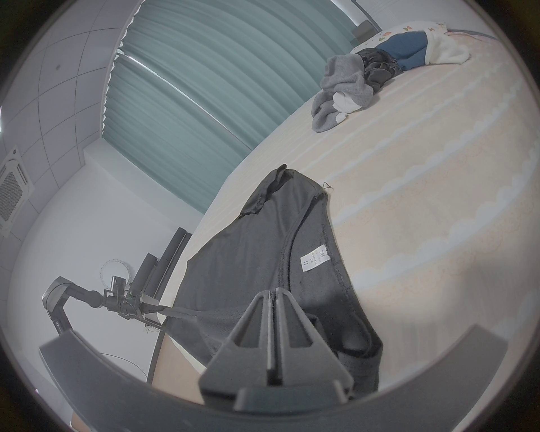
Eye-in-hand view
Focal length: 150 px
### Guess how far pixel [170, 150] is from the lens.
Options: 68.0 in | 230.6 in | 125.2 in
68.0 in

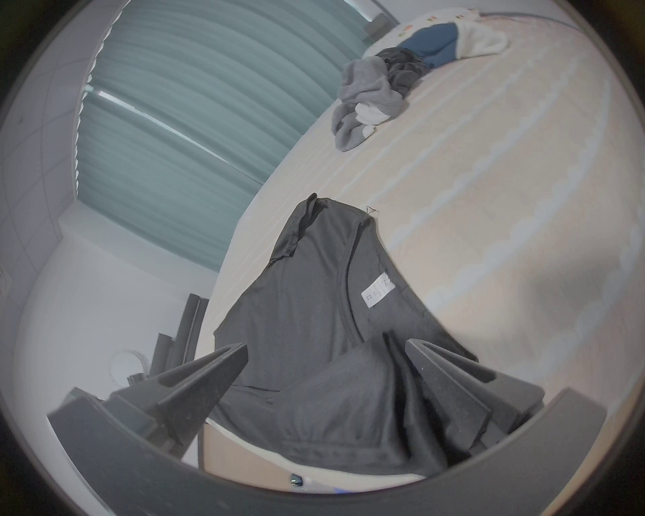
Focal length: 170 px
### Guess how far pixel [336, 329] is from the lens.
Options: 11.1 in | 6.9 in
6.9 in

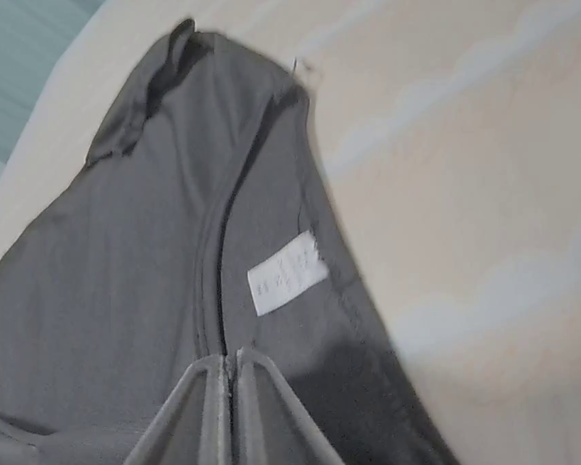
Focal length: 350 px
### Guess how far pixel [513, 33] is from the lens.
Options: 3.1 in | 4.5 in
4.5 in

